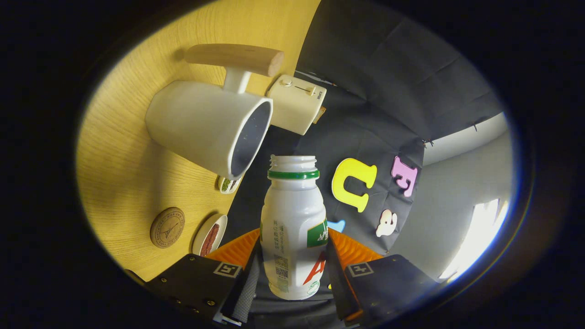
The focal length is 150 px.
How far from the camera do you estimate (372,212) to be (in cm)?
79.3

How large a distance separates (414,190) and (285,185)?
120.0cm

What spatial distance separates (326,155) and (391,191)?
533 millimetres

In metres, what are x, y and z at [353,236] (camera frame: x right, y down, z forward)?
(0.353, 0.451, 0.769)

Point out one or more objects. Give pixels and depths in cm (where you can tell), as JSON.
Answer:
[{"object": "cream toaster", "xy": [297, 103], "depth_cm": 35.5}, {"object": "round wooden coaster", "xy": [167, 227]}, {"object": "wooden handle", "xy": [235, 58]}, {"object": "wooden table", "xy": [123, 183]}, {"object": "white cup", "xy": [205, 126], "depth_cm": 7.0}, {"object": "white plastic bottle", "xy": [293, 228], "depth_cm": 9.2}]

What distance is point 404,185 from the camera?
84.0 centimetres

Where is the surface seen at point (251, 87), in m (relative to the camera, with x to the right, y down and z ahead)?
(-0.086, -0.188, 0.246)

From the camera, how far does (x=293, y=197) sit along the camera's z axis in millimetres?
98

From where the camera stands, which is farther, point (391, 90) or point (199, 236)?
point (391, 90)

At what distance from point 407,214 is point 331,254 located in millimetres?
1158

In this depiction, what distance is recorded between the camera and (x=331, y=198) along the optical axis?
29.66 inches

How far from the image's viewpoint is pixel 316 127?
0.750 metres

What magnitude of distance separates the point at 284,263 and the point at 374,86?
3.170 feet

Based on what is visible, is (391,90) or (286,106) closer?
(286,106)

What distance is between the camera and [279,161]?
0.101m

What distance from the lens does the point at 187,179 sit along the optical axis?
18.6cm

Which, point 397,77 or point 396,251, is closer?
point 397,77

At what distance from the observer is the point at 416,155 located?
85.4 cm
